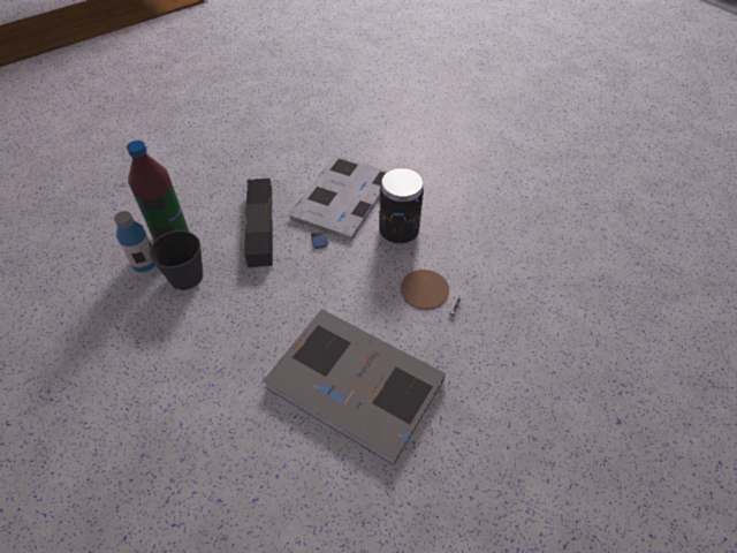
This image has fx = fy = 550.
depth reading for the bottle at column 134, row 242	978 mm.
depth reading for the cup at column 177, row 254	1025 mm.
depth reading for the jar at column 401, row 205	998 mm.
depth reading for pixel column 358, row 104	1380 mm.
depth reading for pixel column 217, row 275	1033 mm.
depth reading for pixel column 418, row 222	1060 mm.
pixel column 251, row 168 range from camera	1225 mm.
